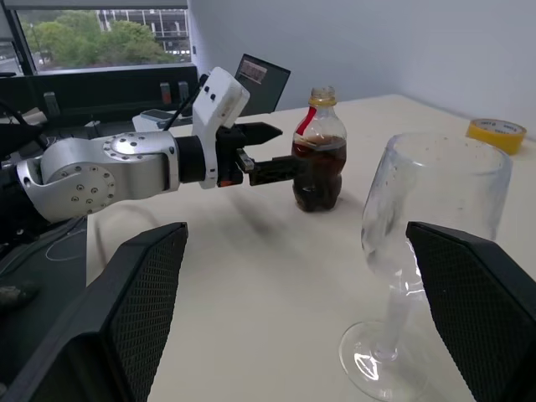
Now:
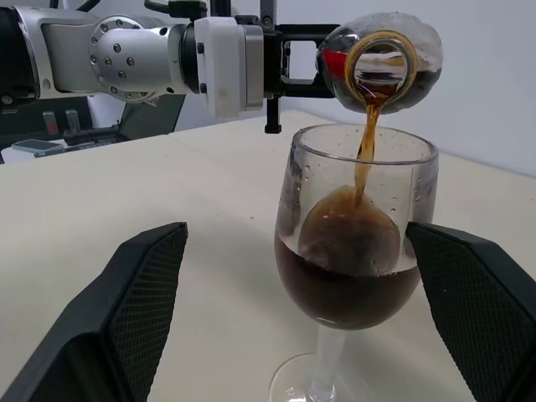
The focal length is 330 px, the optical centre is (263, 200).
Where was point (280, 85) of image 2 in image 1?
moved
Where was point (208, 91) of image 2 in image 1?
moved
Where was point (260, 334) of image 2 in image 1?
[337, 297]
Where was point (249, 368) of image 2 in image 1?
[326, 321]
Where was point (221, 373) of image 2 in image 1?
[303, 320]
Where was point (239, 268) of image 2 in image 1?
[325, 241]
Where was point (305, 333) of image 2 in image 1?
[377, 304]
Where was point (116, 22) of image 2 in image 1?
moved
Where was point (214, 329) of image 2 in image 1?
[300, 287]
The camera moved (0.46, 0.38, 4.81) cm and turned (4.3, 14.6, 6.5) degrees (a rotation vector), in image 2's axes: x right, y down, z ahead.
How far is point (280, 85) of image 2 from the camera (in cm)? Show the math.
In image 1: it moved, so can't triangulate
Depth by eye ~ 20.6 cm
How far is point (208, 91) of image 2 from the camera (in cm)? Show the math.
In image 1: it moved, so can't triangulate
Depth by eye ~ 19.5 cm
